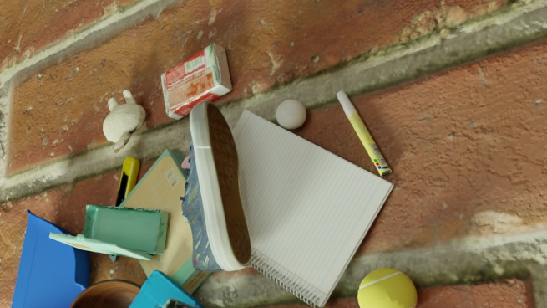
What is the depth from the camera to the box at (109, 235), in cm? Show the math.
Edge pixels: (50, 233), (166, 243)
Physical size across the view: about 17.2 cm
Size in the image = sqrt((166 - 50)^2 + (243 - 233)^2) = 116 px
Focal length: about 770 px
Depth = focal length * physical size / size in the image = 770 * 17.2 / 116 = 114.2 cm
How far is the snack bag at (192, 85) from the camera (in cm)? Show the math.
Edge pixels: (163, 100), (228, 63)
Physical size across the view: about 11.3 cm
Size in the image = sqrt((228 - 163)^2 + (100 - 63)^2) = 75 px
Depth = focal length * physical size / size in the image = 770 * 11.3 / 75 = 116.0 cm
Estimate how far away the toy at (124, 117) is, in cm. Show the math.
Edge pixels: (108, 99), (135, 139)
Physical size across the view: about 7.9 cm
Size in the image = sqrt((135 - 108)^2 + (139 - 99)^2) = 48 px
Depth = focal length * physical size / size in the image = 770 * 7.9 / 48 = 126.7 cm
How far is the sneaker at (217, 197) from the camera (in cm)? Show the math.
Edge pixels: (198, 103), (223, 270)
Physical size across the view: about 22.2 cm
Size in the image = sqrt((223 - 198)^2 + (270 - 103)^2) = 169 px
Depth = focal length * physical size / size in the image = 770 * 22.2 / 169 = 101.1 cm
